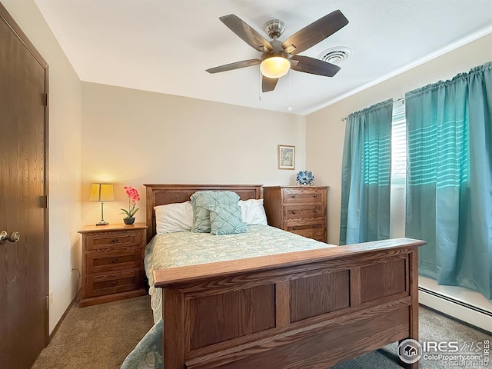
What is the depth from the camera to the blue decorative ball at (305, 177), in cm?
375.2
